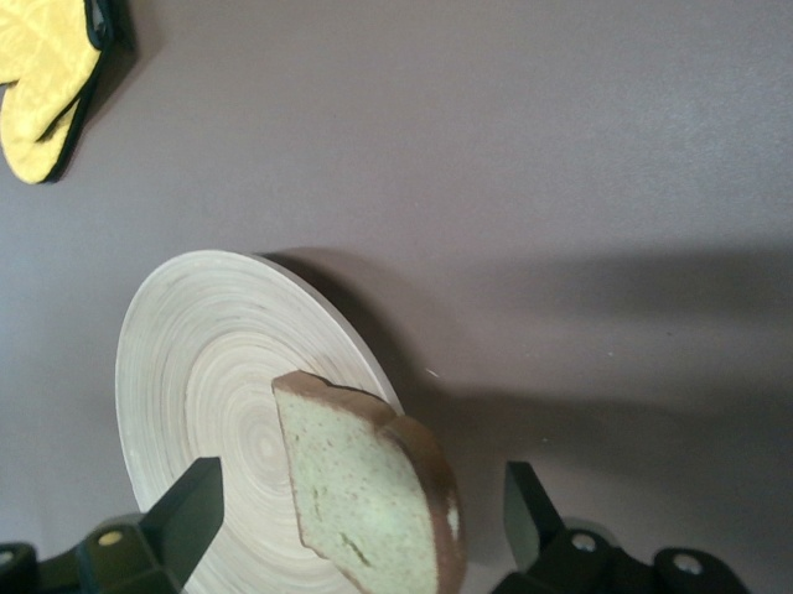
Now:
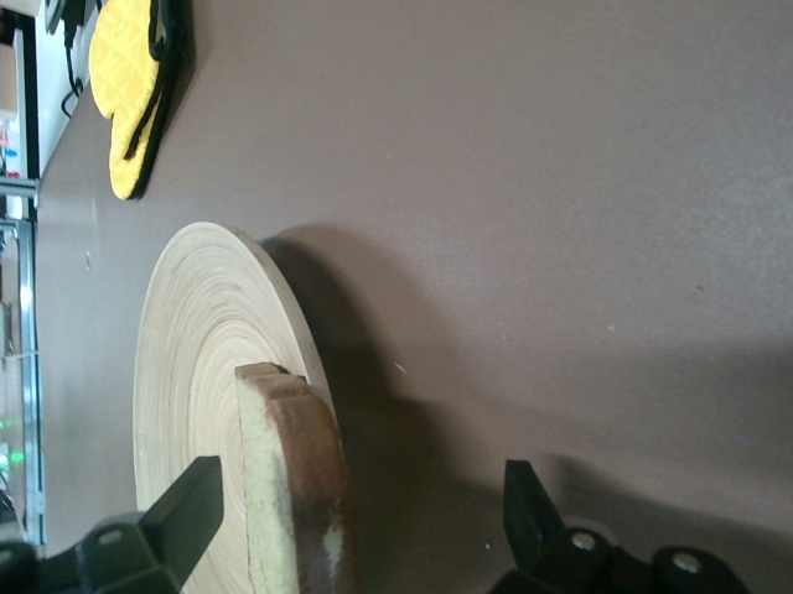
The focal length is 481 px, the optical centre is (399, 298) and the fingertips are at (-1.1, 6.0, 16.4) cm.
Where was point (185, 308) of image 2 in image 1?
[179, 318]
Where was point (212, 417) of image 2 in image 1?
[217, 415]
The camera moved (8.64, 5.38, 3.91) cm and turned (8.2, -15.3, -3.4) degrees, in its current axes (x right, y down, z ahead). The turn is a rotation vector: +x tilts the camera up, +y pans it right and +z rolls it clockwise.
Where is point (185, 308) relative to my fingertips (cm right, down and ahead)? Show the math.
Match in image 1: (179, 318)
Lens distortion: small
With the camera's turn undone = (179, 318) rotated by (-8.2, 15.3, 3.4) degrees = (316, 375)
Parallax in x = 316 - 185 = 131 px
Pixels from centre = 316 - 399 = -83 px
Depth = (focal length × move right - pixels from centre × move ahead) / parallax = (481 × 8.64 - (-83) × 3.91) / 131 = (4155.84 - (-324.53)) / 131 = 4480.37 / 131 = 34.2 cm
Right of the camera = (x - centre x) × depth / focal length = (185 - 399) × 34.2 / 481 = -15.2 cm
Down from the camera = (y - centre y) × depth / focal length = (308 - 298) × 34.2 / 481 = 0.7 cm
Offset = (right, down, depth) - fingertips = (-15.2, 0.7, 34.2) - (-1.1, 6.0, 16.4) = (-14.1, -5.3, 17.8) cm
Between the fingers? no
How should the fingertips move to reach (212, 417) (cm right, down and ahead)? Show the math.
Match in image 1: (217, 415)
Lens distortion: small
With the camera's turn undone = (217, 415) rotated by (-8.2, 15.3, 3.4) degrees = (340, 474)
Parallax in x = 340 - 212 = 128 px
Pixels from centre = 340 - 399 = -59 px
Depth = (focal length × move right - pixels from centre × move ahead) / parallax = (481 × 8.64 - (-59) × 3.91) / 128 = (4155.84 - (-230.69)) / 128 = 4386.53 / 128 = 34.3 cm
Right of the camera = (x - centre x) × depth / focal length = (212 - 399) × 34.3 / 481 = -13.3 cm
Down from the camera = (y - centre y) × depth / focal length = (417 - 298) × 34.3 / 481 = 8.5 cm
Offset = (right, down, depth) - fingertips = (-13.3, 8.5, 34.3) - (-1.1, 6.0, 16.4) = (-12.2, 2.5, 17.9) cm
Between the fingers? no
